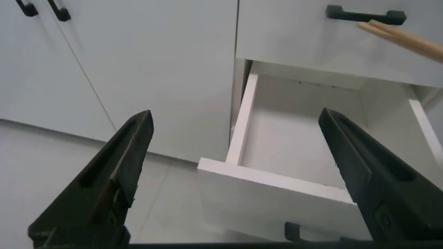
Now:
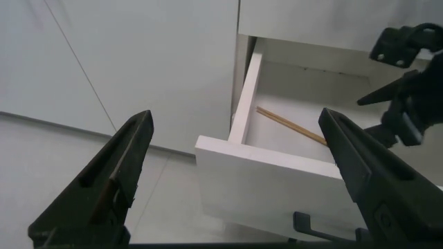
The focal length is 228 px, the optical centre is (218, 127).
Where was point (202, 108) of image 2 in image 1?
[203, 120]
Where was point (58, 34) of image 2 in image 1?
[68, 53]
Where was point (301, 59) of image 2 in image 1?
[296, 73]
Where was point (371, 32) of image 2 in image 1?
[357, 58]
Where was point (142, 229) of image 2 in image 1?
[145, 233]
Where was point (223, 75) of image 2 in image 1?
[222, 92]
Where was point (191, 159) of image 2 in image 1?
[191, 166]
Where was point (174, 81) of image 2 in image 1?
[177, 96]
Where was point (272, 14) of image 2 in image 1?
[267, 41]
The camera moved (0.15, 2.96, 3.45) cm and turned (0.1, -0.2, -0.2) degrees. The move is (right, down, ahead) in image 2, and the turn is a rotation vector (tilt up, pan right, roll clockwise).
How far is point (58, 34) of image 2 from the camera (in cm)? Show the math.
In image 1: (68, 53)
Lens distortion: small
With the camera's turn undone = (68, 53) rotated by (-0.1, 0.2, 0.2) degrees = (69, 53)
Shift in y = 53 − 34 = 19 px
Pixels from centre = 53 − 127 = -74 px
Depth = (focal length × move down − pixels from centre × move ahead) / shift = (228 × 2.96 − (-74) × 3.45) / 19 = (674.88 − (-255.3)) / 19 = 930.18 / 19 = 49.0 cm
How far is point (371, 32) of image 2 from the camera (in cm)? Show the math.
In image 1: (357, 58)
Lens distortion: small
With the camera's turn undone = (357, 58) rotated by (-0.1, 0.2, 0.2) degrees = (358, 59)
Shift in y = 59 − 32 = 27 px
Pixels from centre = 59 − 127 = -68 px
Depth = (focal length × move down − pixels from centre × move ahead) / shift = (228 × 2.96 − (-68) × 3.45) / 27 = (674.88 − (-234.6)) / 27 = 909.48 / 27 = 33.7 cm
